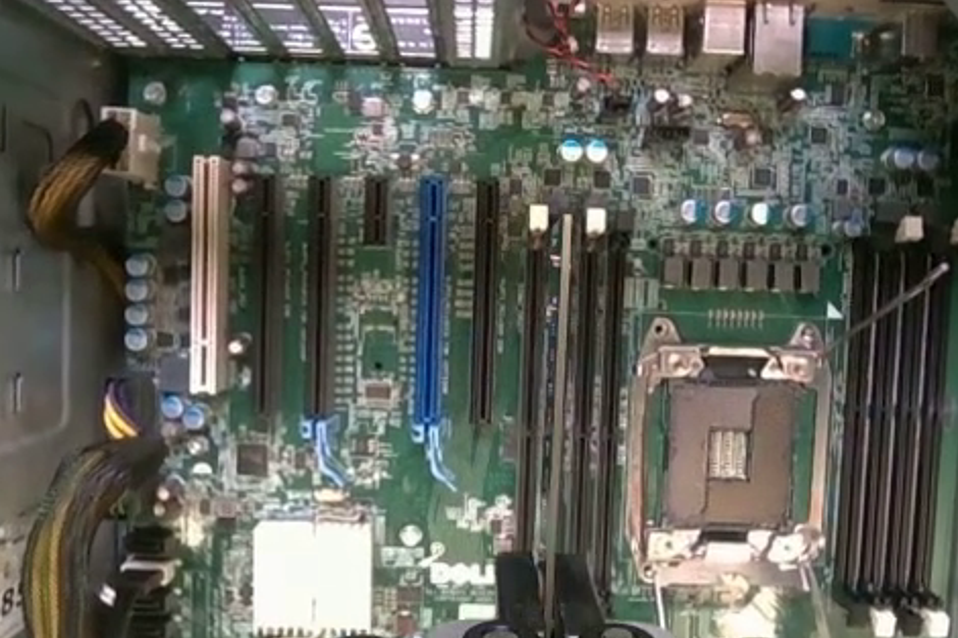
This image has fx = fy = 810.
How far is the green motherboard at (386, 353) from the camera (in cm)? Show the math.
True size ≈ 27.2 cm
Endpoints: (130, 351), (845, 357)
Size in the image = √((845 − 130)² + (357 − 351)²) = 715 px
Distance from the camera = focal length × true size ÷ size in the image = 810 × 27.2 ÷ 715 = 30.8 cm
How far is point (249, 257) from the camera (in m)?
0.302
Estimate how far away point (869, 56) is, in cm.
29.8
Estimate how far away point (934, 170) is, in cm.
30.3
